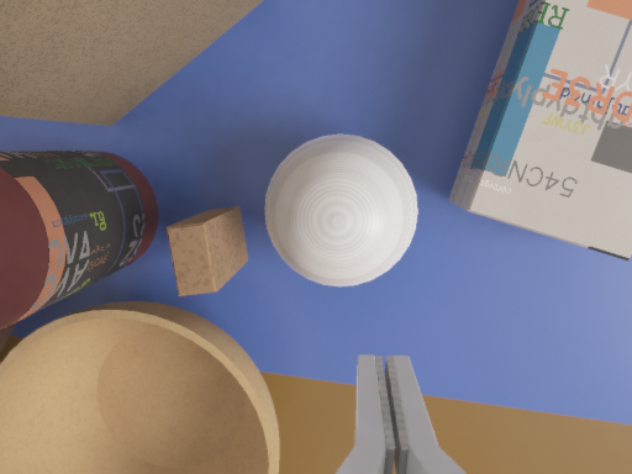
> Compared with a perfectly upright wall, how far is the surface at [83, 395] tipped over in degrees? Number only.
41
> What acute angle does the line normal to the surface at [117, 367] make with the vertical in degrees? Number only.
0
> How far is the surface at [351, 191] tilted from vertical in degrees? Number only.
67
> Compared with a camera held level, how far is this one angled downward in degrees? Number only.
79
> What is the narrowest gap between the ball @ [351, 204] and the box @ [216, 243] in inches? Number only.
0.7
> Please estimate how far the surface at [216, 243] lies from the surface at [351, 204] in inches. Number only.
2.1
